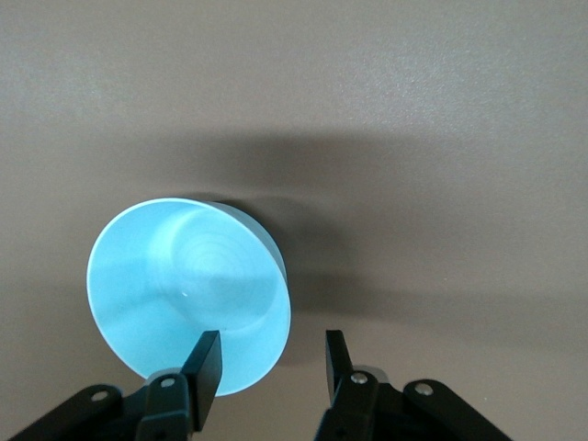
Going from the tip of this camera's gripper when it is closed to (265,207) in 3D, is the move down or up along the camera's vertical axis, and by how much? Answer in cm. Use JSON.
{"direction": "up", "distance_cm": 6.9}

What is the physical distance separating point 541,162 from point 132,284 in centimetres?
25.4

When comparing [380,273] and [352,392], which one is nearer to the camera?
[352,392]

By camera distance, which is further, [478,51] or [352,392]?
[478,51]

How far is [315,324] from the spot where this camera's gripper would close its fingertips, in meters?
0.082

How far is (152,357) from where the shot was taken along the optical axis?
0.743 ft

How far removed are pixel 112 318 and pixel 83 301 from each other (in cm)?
7.4

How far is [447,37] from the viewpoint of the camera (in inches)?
7.30

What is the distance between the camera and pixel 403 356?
9.31 inches

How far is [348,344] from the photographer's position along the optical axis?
0.789ft

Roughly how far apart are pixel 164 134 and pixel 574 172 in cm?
23.9

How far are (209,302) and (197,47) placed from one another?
0.538 ft

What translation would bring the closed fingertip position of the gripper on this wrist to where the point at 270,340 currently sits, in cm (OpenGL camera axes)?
(-0.5, -1.3, -5.5)

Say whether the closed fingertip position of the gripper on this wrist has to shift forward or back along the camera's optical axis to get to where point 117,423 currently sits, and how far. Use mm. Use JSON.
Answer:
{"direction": "back", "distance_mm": 60}

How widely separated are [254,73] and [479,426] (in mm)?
195

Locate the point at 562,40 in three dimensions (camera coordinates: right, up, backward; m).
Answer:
(0.134, 0.091, -0.177)

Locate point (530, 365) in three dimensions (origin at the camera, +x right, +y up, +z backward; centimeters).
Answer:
(14.8, -9.1, -22.2)

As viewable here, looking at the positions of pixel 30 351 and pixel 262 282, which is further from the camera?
pixel 30 351

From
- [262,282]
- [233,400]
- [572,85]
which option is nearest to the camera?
[572,85]

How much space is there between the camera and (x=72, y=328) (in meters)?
0.281

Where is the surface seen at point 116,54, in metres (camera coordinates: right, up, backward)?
(-0.112, 0.104, -0.219)

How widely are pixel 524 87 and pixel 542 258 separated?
0.097 meters

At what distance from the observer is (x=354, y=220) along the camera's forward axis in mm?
219

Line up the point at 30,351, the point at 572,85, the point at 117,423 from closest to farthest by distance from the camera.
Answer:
the point at 117,423 → the point at 572,85 → the point at 30,351

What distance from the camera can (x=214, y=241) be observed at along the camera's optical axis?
234 mm

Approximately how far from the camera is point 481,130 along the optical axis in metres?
0.194

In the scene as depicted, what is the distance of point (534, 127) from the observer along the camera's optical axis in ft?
0.619
